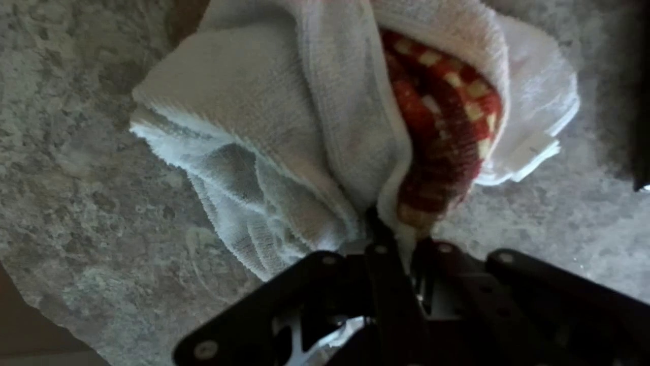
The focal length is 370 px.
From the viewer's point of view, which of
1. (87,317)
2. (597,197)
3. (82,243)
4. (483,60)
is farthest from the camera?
(87,317)

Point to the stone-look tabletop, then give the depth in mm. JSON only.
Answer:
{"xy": [101, 203], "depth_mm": 245}

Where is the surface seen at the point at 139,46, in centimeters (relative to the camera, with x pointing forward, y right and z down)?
(20.0, -10.1, -7.5)

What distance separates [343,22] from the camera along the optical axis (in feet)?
0.448

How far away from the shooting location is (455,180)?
138 millimetres

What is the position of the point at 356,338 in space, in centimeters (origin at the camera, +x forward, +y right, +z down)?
(9.0, 0.7, 3.7)

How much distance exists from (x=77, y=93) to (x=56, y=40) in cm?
2.8

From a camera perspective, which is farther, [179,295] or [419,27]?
[179,295]

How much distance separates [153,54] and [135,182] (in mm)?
83

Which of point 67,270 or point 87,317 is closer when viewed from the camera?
point 67,270

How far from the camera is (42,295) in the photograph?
0.927 ft

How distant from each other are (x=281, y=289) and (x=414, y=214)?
2.45 inches

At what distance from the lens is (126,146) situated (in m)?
0.227

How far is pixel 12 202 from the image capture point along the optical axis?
0.247 meters

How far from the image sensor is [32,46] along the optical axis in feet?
0.663

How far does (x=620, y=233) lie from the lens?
0.250 metres

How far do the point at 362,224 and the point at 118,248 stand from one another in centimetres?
19.4

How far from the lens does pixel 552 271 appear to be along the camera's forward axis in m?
0.113
